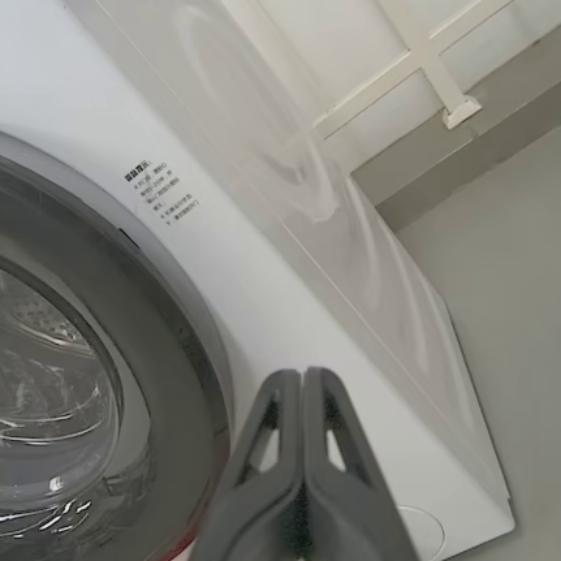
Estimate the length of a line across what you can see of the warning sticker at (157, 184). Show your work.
Actual span ≈ 4.5 cm
Edge pixels: (138, 163), (184, 216)
Span in pixels = √((184 - 138)² + (216 - 163)²) = 70 px
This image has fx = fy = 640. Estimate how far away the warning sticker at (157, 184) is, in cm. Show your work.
Depth = focal length × actual span / span in pixels = 640 × 4.5 / 70 = 41.1 cm
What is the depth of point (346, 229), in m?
0.679
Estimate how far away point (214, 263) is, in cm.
45.9
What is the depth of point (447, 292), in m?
1.016
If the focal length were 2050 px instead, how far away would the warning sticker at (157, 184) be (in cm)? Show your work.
Depth = focal length × actual span / span in pixels = 2050 × 4.5 / 70 = 131.8 cm
